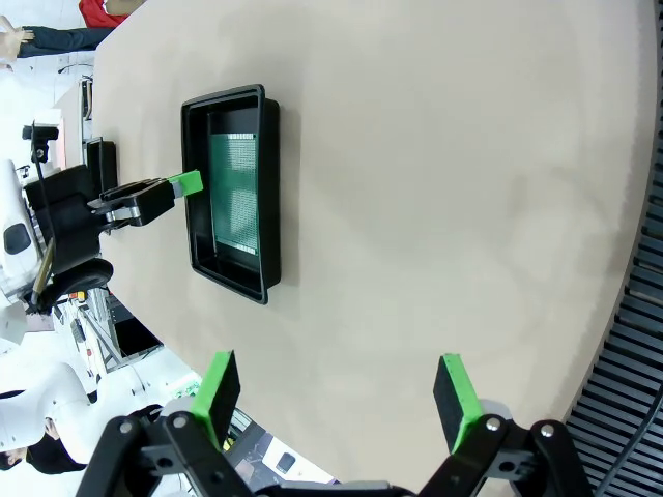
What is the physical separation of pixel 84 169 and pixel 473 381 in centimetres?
36.6

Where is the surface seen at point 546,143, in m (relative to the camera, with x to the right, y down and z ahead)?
(0.122, -0.065, 0.179)

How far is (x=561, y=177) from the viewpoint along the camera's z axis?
0.583ft

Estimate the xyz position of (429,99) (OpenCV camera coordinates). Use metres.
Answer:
(0.063, -0.102, 0.218)

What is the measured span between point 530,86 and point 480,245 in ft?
0.341

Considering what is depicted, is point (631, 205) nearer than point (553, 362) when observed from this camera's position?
Yes

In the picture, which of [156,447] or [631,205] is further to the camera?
[631,205]

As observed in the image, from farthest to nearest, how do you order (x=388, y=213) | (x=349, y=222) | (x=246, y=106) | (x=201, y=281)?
(x=201, y=281) → (x=246, y=106) → (x=349, y=222) → (x=388, y=213)

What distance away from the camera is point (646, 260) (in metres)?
0.138

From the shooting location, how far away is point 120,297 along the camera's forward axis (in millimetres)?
748

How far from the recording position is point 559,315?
0.195 m

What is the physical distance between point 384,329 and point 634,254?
19.0 centimetres

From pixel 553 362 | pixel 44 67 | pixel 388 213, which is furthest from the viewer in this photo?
pixel 44 67

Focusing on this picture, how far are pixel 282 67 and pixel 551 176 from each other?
9.20 inches

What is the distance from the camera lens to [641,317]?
0.144 meters

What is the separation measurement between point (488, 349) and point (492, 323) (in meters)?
0.020

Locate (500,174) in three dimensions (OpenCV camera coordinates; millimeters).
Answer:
(101, -50, 202)

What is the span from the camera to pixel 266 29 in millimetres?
292

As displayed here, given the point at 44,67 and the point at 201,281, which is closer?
the point at 201,281

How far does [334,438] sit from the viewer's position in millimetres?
360

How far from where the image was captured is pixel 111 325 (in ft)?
6.406

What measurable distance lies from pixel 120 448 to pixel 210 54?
1.308ft

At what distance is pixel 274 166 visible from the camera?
31.3cm
